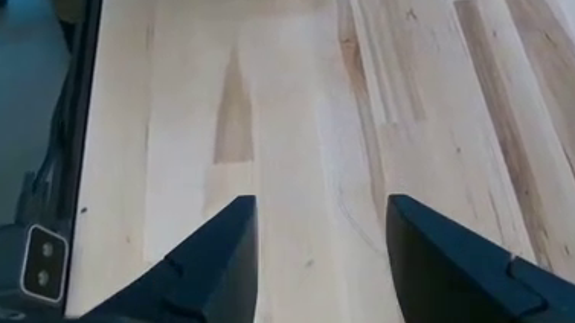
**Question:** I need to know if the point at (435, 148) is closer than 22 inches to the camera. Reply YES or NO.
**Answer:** YES

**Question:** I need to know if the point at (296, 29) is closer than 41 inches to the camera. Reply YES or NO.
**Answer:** YES

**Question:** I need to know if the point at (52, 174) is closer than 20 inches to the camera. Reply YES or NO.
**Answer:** YES

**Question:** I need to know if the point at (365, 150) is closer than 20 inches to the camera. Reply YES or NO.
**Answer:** YES

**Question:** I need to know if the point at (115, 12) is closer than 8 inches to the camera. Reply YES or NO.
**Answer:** NO

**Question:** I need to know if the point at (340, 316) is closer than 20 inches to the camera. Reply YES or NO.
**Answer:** YES

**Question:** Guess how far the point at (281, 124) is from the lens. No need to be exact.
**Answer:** 15 inches

